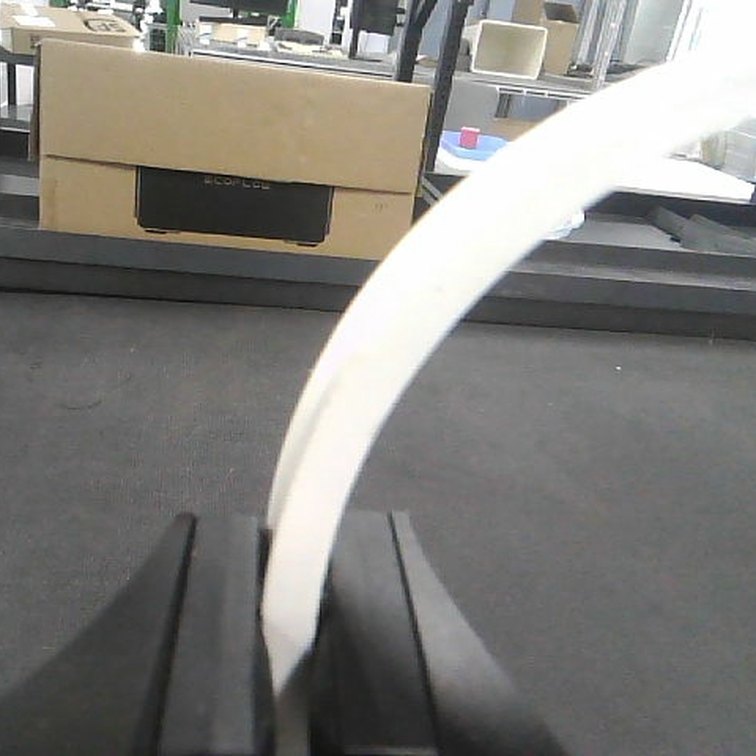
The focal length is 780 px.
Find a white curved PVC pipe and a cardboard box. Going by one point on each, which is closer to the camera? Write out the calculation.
White curved PVC pipe: at (566, 164), depth ≈ 8.7 cm
Cardboard box: at (197, 150), depth ≈ 91.5 cm
Compare the depths: 8.7 < 91.5
Answer: white curved PVC pipe
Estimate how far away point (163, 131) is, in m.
0.90
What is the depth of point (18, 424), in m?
0.69
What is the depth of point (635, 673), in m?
0.52
